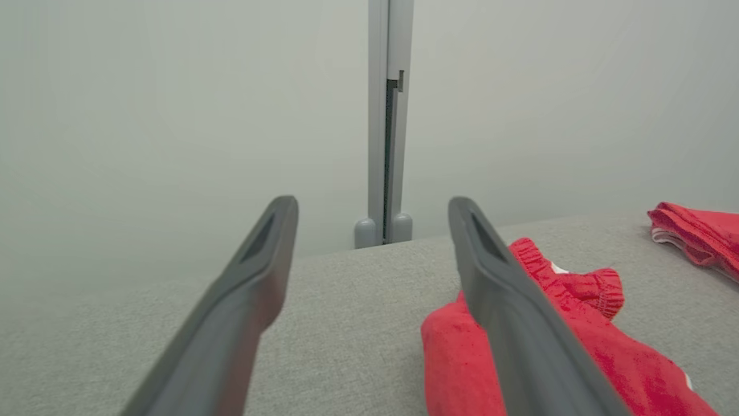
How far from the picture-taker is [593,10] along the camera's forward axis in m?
0.63

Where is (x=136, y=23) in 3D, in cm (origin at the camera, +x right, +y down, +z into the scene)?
(-30.0, -23.6, 48.9)

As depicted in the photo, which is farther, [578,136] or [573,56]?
[578,136]

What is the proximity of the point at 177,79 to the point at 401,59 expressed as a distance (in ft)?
1.07

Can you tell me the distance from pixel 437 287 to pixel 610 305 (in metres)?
0.14

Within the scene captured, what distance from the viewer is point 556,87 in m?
0.68

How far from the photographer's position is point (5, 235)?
56.5 centimetres

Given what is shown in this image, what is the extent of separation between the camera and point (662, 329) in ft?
1.00

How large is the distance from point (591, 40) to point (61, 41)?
807 mm

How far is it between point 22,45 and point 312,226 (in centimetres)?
46.2

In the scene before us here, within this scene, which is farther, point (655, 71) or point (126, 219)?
point (655, 71)

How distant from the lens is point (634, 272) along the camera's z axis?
374mm

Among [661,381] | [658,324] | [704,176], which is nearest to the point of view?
[661,381]

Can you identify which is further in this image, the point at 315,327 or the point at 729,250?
the point at 729,250

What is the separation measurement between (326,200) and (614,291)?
1.596ft

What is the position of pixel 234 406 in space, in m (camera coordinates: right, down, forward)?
(-0.022, 0.033, 0.067)

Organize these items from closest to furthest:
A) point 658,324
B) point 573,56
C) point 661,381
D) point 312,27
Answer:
point 661,381 < point 658,324 < point 312,27 < point 573,56

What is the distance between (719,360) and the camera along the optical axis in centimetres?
27.7

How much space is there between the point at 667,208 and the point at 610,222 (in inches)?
2.56

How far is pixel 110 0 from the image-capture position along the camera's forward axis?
18.50 inches

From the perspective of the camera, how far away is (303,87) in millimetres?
579

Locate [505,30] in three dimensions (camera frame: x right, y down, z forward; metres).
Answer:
(0.223, -0.290, 0.614)

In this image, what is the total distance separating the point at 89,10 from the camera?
469mm
